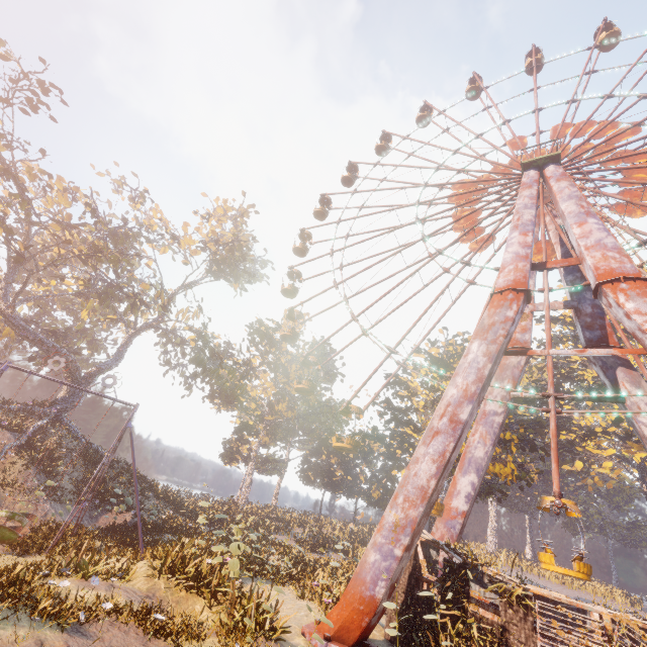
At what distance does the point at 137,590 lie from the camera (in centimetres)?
1009

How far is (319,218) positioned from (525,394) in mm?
26903

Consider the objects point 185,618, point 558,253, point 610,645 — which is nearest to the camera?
point 185,618

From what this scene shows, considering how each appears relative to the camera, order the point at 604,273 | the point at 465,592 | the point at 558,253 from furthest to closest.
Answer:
the point at 558,253
the point at 604,273
the point at 465,592

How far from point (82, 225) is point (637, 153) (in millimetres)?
41977

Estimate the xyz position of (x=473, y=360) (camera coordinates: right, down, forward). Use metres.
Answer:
(6.86, 1.69, 14.77)

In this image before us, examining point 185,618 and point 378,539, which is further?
point 378,539

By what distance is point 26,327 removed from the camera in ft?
84.3

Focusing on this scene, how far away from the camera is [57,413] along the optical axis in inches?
1067

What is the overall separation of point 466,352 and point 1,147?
103 ft

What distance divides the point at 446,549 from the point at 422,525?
71.3 inches

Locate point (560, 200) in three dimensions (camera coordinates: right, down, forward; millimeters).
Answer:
(13958, -7232, 19047)

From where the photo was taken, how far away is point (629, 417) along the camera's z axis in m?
16.8

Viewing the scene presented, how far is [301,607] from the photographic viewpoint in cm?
1384

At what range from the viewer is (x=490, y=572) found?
39.8 ft

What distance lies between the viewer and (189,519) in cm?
2750

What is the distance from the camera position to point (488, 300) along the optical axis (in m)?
19.4

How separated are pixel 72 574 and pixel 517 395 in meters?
21.5

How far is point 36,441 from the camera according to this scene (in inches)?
898

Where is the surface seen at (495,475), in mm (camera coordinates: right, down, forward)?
(14211, 12544, 26672)

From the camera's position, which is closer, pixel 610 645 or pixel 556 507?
pixel 610 645

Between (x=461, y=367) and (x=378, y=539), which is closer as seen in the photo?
(x=378, y=539)

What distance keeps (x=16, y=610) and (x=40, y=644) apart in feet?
3.19
